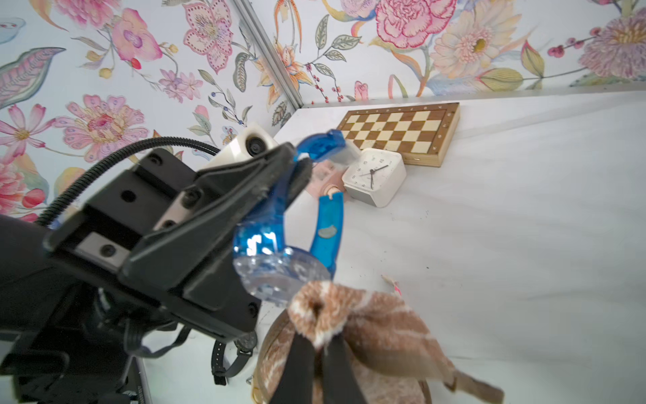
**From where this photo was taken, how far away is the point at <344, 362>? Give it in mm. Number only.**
66

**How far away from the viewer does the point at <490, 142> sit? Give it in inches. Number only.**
14.0

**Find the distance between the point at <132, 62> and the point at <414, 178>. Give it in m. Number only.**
0.667

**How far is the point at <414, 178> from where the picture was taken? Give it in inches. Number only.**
15.1

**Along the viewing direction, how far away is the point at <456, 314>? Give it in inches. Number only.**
9.8

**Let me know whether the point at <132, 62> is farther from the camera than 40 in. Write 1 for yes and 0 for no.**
0

